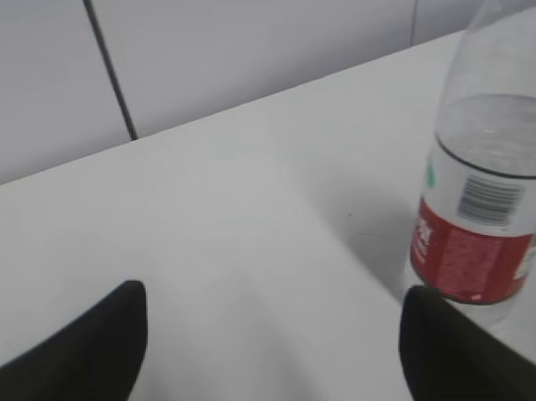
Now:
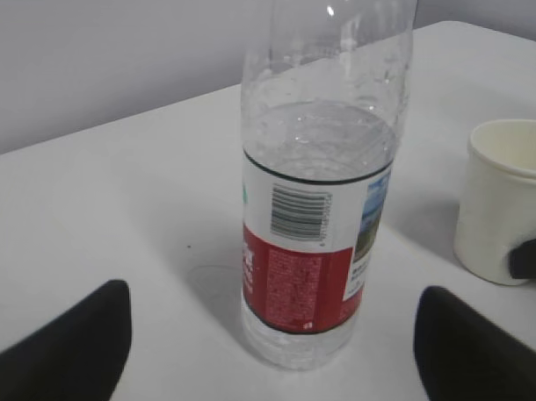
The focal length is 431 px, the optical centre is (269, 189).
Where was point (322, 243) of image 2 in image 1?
[504, 228]
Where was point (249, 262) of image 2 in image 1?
[425, 237]
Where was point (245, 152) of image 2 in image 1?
[440, 143]
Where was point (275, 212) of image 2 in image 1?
[464, 198]
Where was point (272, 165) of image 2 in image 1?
[469, 157]
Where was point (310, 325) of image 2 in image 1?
[478, 297]
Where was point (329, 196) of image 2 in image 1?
[522, 189]
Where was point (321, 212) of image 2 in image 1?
[510, 202]
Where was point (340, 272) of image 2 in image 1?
[516, 254]
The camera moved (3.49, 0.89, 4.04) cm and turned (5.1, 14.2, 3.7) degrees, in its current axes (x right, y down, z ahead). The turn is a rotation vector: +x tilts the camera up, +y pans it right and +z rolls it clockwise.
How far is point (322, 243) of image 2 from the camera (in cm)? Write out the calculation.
Same point in image 1: (504, 228)
Lens distortion: small
Without the rotation = (504, 228) rotated by (-5.1, -14.2, -3.7) degrees = (384, 251)
Disparity in x = 384 − 322 = 62 px
Pixels from centre = 384 − 269 = 115 px
Depth = (focal length × move right − pixels from centre × move ahead) / disparity = (431 × 3.49 − 115 × 4.04) / 62 = (1504.19 − 464.6) / 62 = 1039.59 / 62 = 16.8 cm
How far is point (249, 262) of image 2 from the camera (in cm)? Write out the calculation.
Same point in image 1: (425, 237)
Lens distortion: small
Without the rotation = (425, 237) rotated by (-5.1, -14.2, -3.7) degrees = (317, 266)
Disparity in x = 317 − 249 = 68 px
Pixels from centre = 317 − 269 = 48 px
Depth = (focal length × move right − pixels from centre × move ahead) / disparity = (431 × 3.49 − 48 × 4.04) / 68 = (1504.19 − 193.92) / 68 = 1310.27 / 68 = 19.3 cm
